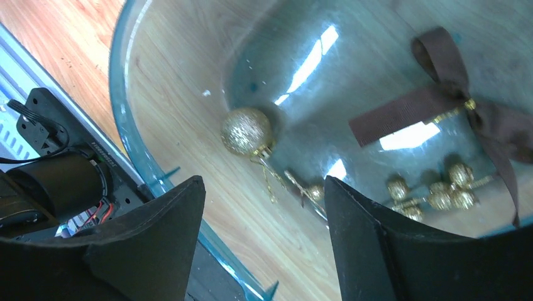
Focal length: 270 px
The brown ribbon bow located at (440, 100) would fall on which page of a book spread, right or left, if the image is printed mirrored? left
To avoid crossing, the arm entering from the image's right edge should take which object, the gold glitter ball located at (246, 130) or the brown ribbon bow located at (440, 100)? the brown ribbon bow
